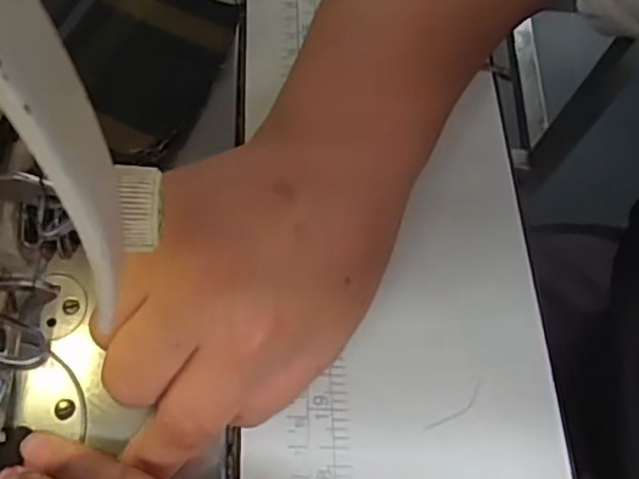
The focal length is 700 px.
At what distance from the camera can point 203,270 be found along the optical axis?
21.6 cm

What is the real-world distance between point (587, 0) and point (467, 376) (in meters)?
0.175

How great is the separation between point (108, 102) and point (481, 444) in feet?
0.664

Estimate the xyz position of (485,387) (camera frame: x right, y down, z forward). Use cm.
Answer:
(6.0, 5.4, 27.9)

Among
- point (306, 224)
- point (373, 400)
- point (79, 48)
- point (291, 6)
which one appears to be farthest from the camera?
point (291, 6)

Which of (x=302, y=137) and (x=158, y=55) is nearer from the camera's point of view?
(x=302, y=137)

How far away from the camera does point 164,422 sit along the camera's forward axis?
226 millimetres

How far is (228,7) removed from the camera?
32.3cm

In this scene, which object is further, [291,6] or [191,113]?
[291,6]

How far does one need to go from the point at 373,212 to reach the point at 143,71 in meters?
0.136

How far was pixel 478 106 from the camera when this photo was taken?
1.057ft

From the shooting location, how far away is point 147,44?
1.036 ft

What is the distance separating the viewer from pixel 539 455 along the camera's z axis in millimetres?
272

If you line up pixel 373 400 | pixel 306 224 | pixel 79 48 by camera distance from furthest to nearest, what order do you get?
pixel 79 48 > pixel 373 400 > pixel 306 224

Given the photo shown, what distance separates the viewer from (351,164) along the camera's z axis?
24.4 cm

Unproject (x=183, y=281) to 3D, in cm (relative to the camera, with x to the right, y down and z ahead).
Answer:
(-4.2, 1.3, 21.4)

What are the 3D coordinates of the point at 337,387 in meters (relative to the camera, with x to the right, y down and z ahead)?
(0.006, 0.055, 0.274)

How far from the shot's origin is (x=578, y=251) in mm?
488

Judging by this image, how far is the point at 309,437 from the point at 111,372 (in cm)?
8.1

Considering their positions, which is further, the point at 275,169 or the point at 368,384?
the point at 368,384

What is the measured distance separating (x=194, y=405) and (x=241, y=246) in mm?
52

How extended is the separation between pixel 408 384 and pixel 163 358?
101 mm

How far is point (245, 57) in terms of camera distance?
322mm
